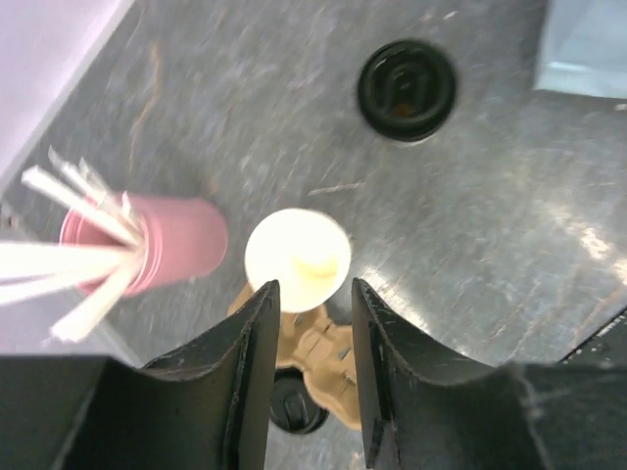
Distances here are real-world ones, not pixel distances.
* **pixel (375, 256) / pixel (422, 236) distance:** 0.059 m.
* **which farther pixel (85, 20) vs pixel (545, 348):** Pixel (85, 20).
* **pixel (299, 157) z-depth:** 0.478 m.
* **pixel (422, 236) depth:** 0.446 m.
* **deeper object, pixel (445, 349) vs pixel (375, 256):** Pixel (375, 256).
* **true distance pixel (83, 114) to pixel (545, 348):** 0.679 m.
